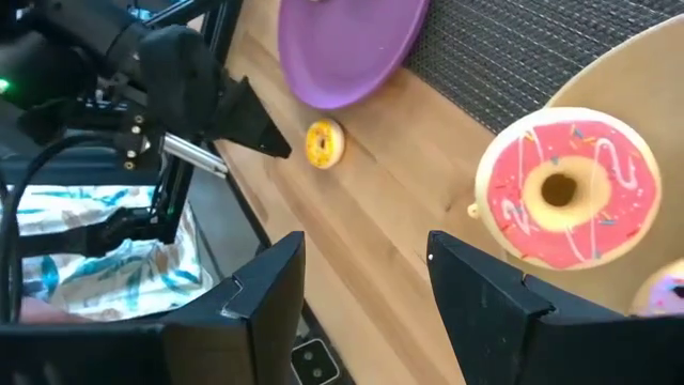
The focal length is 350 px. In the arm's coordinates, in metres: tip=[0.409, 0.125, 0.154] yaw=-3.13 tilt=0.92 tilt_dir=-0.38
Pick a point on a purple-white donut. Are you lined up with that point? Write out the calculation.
Purple-white donut: at (665, 291)
Going straight down, the gripper lands at: (523, 222)
Offset right in the picture ≈ 0.052 m
Offset up in the picture ≈ -0.029 m
Picture right, in the arm's axes = (cos(yaw), sin(yaw)) = (cos(-3.13), sin(-3.13)) = (-1.000, -0.012)
Picture up, in the arm's axes = (-sin(yaw), cos(yaw)) = (0.012, -1.000)
Move = offset right × picture right + offset up × picture up = 0.052 × (-1.000, -0.012) + (-0.029) × (0.012, -1.000) = (-0.052, 0.028) m
New position = tip + move = (0.409, 0.125) + (-0.052, 0.028) = (0.357, 0.153) m
Distance to move = √((-0.052)² + 0.028²) = 0.059 m
Lined up (within 0.02 m)? 0.059 ≥ 0.02, so no
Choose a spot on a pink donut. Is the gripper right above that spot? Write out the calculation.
Pink donut: at (566, 193)
Going straight down, the gripper lands at: (523, 222)
Offset right in the picture ≈ 0.015 m
Offset up in the picture ≈ 0.015 m
Picture right, in the arm's axes = (cos(yaw), sin(yaw)) = (cos(-3.13), sin(-3.13)) = (-1.000, -0.012)
Picture up, in the arm's axes = (-sin(yaw), cos(yaw)) = (0.012, -1.000)
Move = offset right × picture right + offset up × picture up = 0.015 × (-1.000, -0.012) + 0.015 × (0.012, -1.000) = (-0.015, -0.015) m
New position = tip + move = (0.409, 0.125) + (-0.015, -0.015) = (0.394, 0.110) m
Distance to move = √((-0.015)² + (-0.015)²) = 0.021 m
Lined up (within 0.02 m)? 0.021 ≥ 0.02, so no
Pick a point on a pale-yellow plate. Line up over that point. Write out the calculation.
Pale-yellow plate: at (631, 64)
Going straight down, the gripper lands at: (523, 222)
Offset right in the picture ≈ 0.035 m
Offset up in the picture ≈ 0.079 m
Picture right, in the arm's axes = (cos(yaw), sin(yaw)) = (cos(-3.13), sin(-3.13)) = (-1.000, -0.012)
Picture up, in the arm's axes = (-sin(yaw), cos(yaw)) = (0.012, -1.000)
Move = offset right × picture right + offset up × picture up = 0.035 × (-1.000, -0.012) + 0.079 × (0.012, -1.000) = (-0.034, -0.079) m
New position = tip + move = (0.409, 0.125) + (-0.034, -0.079) = (0.375, 0.046) m
Distance to move = √((-0.034)² + (-0.079)²) = 0.086 m
Lined up already (within 0.02 m)? 0.086 ≥ 0.02, so no
